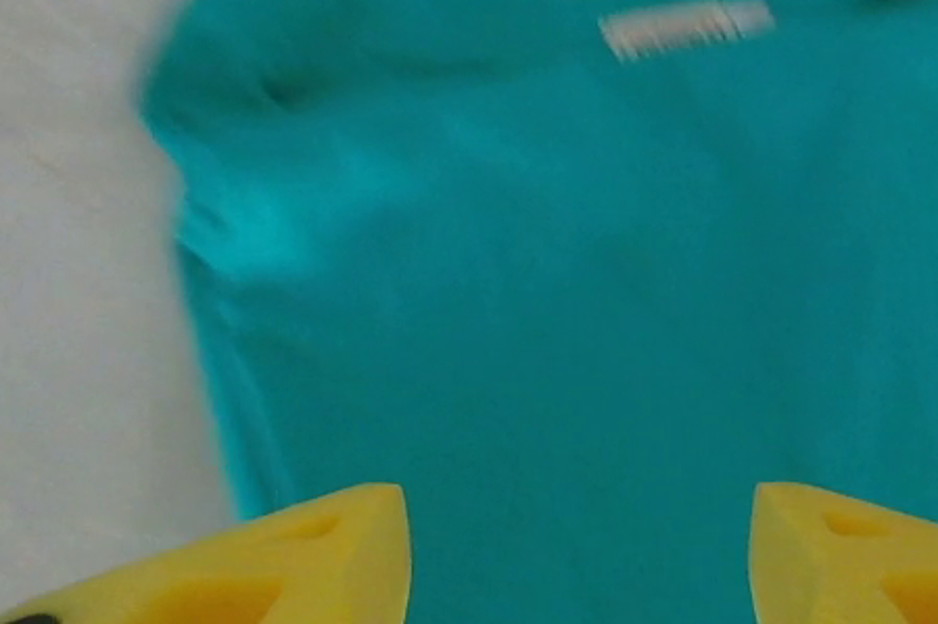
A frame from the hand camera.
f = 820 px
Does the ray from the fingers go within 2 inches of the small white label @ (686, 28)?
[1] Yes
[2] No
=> 1
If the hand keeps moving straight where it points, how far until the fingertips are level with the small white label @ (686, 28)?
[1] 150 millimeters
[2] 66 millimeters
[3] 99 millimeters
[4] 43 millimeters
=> 1
